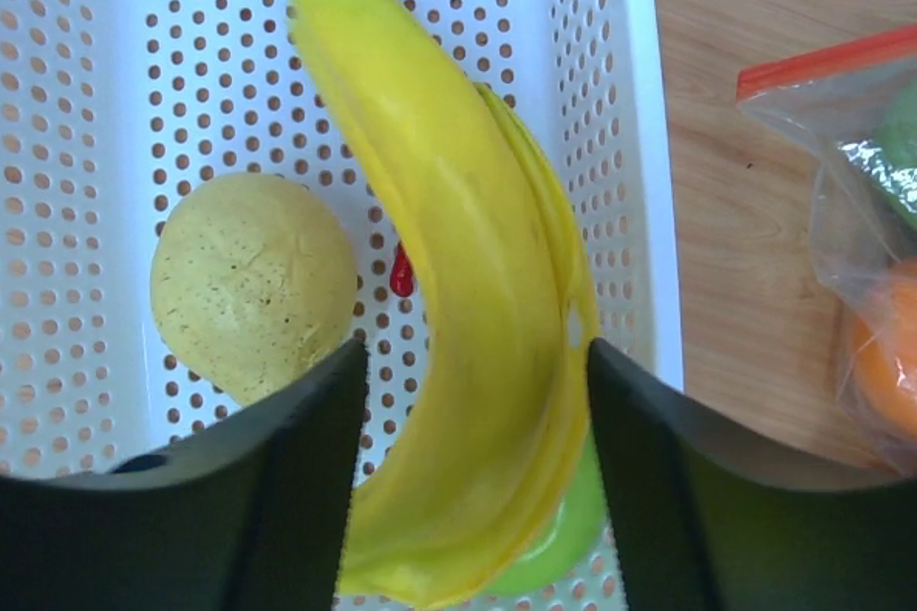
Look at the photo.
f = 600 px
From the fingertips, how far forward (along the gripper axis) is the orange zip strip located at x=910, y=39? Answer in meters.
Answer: Around 0.096 m to go.
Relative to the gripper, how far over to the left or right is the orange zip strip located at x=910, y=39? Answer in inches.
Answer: About 5.3 in right, I think.
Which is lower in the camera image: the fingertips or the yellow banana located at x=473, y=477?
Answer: In the camera image, the yellow banana located at x=473, y=477 appears lower than the fingertips.
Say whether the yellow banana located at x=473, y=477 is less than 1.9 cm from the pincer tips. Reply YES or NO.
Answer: NO
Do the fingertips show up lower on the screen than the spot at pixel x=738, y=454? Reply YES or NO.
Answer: NO.
